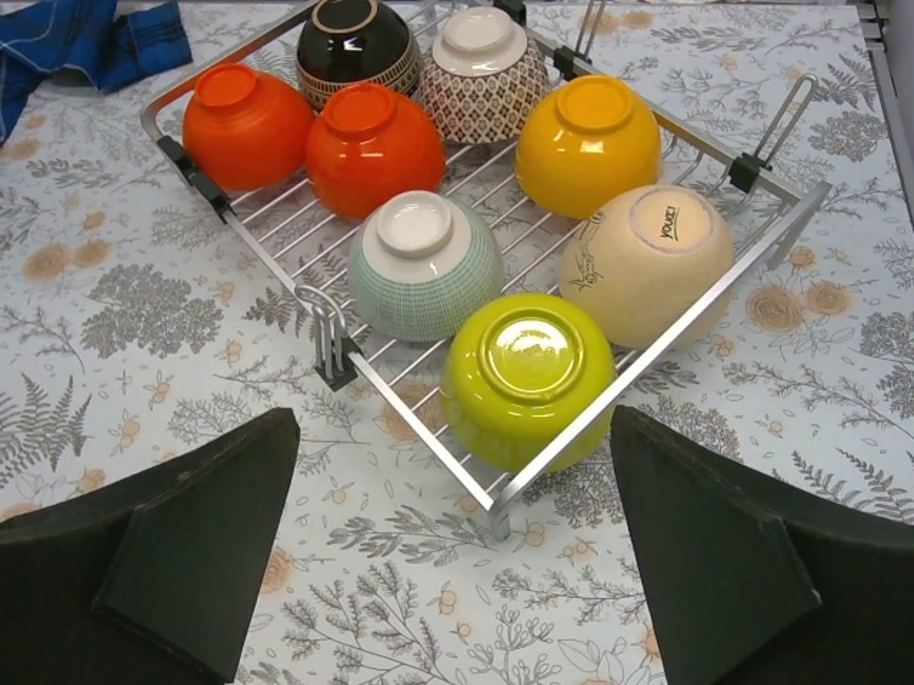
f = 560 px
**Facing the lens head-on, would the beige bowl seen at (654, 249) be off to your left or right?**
left

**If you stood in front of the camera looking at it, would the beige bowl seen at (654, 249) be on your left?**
yes

